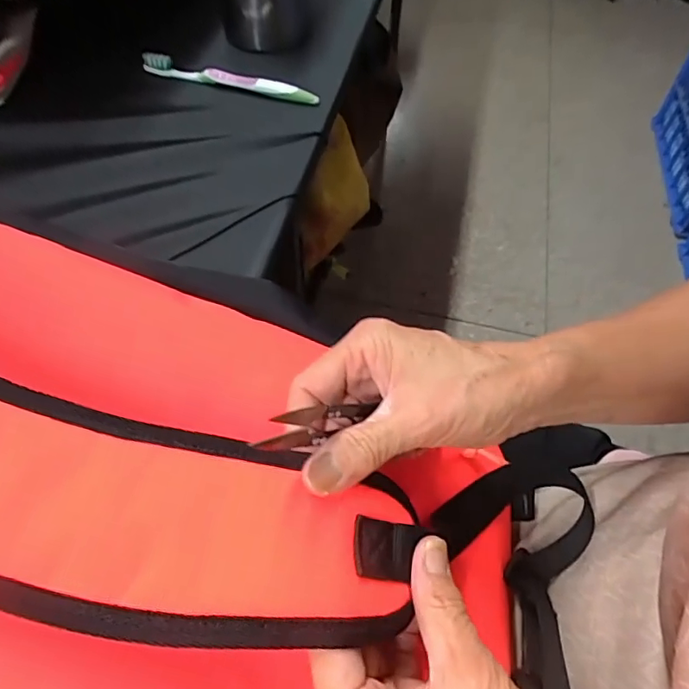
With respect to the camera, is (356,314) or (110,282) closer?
(110,282)

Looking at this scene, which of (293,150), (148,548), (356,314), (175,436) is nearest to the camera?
(148,548)

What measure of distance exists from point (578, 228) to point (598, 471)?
4.500ft

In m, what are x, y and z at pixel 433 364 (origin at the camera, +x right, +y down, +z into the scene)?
(0.041, 0.009, 0.237)

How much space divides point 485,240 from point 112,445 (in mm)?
1383

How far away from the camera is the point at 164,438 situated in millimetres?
227

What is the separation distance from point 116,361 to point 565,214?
155.8 cm

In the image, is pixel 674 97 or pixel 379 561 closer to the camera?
pixel 379 561

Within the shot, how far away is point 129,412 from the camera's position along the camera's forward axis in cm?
28.0

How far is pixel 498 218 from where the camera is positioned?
153.6cm

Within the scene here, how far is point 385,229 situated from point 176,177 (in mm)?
993

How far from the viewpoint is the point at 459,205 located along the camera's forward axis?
5.008 feet

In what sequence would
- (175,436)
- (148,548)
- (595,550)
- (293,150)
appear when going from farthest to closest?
(293,150) → (595,550) → (175,436) → (148,548)

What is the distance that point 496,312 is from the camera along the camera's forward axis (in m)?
1.303

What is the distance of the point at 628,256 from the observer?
150.4 cm

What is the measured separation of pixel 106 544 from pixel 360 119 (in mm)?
1109

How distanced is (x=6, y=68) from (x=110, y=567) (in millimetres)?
511

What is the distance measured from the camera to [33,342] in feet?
0.990

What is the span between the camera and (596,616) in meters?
0.263

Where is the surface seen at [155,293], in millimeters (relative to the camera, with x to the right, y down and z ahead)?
(-119, -32, 325)

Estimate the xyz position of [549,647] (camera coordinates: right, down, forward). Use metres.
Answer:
(0.105, 0.155, 0.264)

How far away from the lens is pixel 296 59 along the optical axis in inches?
23.39

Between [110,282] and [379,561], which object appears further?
[110,282]
